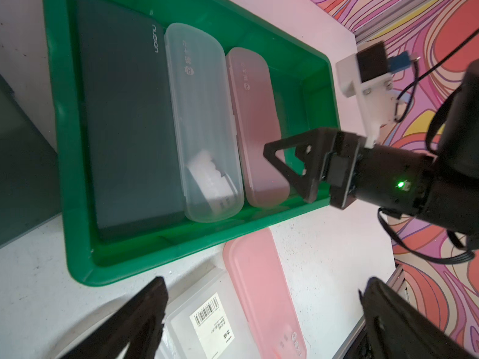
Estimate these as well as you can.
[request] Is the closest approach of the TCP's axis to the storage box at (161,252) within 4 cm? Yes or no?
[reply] No
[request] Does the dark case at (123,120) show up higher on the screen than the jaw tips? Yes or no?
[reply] Yes
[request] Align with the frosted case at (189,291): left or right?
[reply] Left
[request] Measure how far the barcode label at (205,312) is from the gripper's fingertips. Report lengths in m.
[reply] 0.153 m
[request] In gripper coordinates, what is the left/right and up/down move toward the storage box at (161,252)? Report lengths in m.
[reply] Left: 0.078 m / down: 0.033 m
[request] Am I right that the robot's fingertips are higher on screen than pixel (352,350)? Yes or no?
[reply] Yes
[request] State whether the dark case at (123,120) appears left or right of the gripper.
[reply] Left
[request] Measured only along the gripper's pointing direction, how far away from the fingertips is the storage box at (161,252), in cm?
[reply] 5.1 cm
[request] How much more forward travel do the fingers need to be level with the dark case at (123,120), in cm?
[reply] 11.6 cm
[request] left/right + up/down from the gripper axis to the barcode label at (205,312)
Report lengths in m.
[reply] Left: 0.060 m / down: 0.125 m
